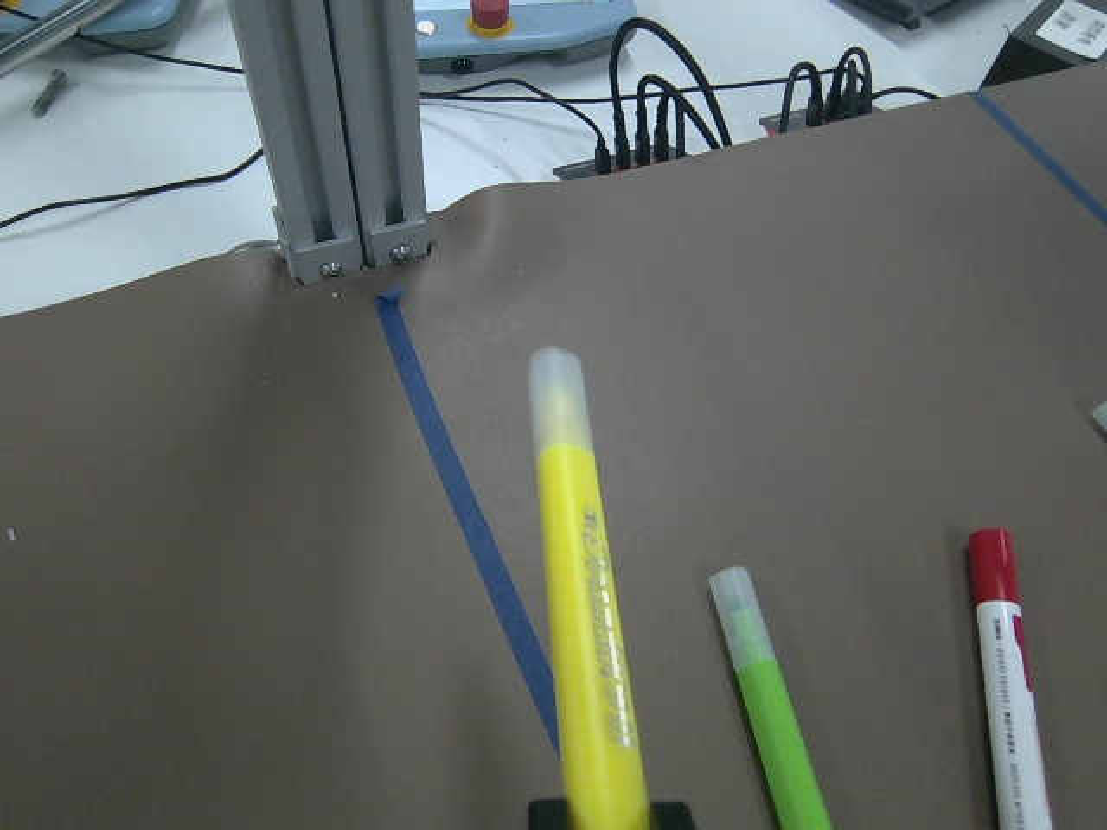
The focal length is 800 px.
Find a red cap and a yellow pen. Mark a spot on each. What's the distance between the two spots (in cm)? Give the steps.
Red cap: pixel (990, 545), depth ≈ 31.7 cm
Yellow pen: pixel (601, 756), depth ≈ 14.7 cm
Offset across the image ≈ 16.4 cm
Depth offset = 31.7 − 14.7 = 17.0 cm
Total distance = √(offset across the image² + depth offset²) = √(16.4² + 17.0²) = 23.6 cm
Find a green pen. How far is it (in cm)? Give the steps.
Location: (798, 799)
Opposite edges: (747, 709), (787, 696)
Size in the image = √((787 − 747)² + (709 − 696)²) = 42 px
True size ≈ 1.4 cm
Depth = focal length × true size / size in the image = 800 × 1.4 / 42 = 26.7 cm
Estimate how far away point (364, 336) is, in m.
0.362
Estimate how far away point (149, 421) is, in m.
0.331
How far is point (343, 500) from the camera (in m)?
0.318
